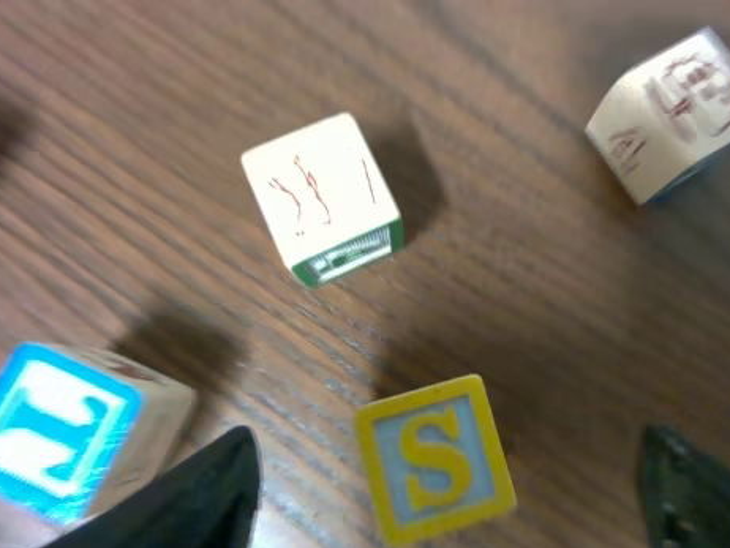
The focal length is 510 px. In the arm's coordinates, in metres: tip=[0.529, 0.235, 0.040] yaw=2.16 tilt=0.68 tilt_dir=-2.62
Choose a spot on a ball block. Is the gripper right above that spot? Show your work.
Ball block: pixel (81, 417)
Where the gripper would land: (434, 462)
Error right in the picture ≈ -0.076 m
Error up in the picture ≈ 0.009 m
Picture right, in the arm's axes = (cos(yaw), sin(yaw)) = (cos(2.16), sin(2.16)) = (-0.556, 0.831)
Picture up, in the arm's axes = (-sin(yaw), cos(yaw)) = (-0.831, -0.556)
Move = error right × picture right + error up × picture up = -0.076 × (-0.556, 0.831) + 0.009 × (-0.831, -0.556) = (0.035, -0.068) m
New position = tip + move = (0.529, 0.235) + (0.035, -0.068) = (0.564, 0.167) m
Length of the move = √(0.035² + (-0.068)²) = 0.076 m
Lined up (within 0.02 m)? 0.076 ≥ 0.02, so no
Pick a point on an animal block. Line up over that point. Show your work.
Animal block: pixel (684, 103)
Where the gripper would land: (434, 462)
Error right in the picture ≈ 0.064 m
Error up in the picture ≈ 0.089 m
Picture right, in the arm's axes = (cos(yaw), sin(yaw)) = (cos(2.16), sin(2.16)) = (-0.556, 0.831)
Picture up, in the arm's axes = (-sin(yaw), cos(yaw)) = (-0.831, -0.556)
Move = error right × picture right + error up × picture up = 0.064 × (-0.556, 0.831) + 0.089 × (-0.831, -0.556) = (-0.110, 0.004) m
New position = tip + move = (0.529, 0.235) + (-0.110, 0.004) = (0.419, 0.239) m
Length of the move = √((-0.110)² + 0.004²) = 0.110 m
Lined up before the move (within 0.02 m)? 0.110 ≥ 0.02, so no
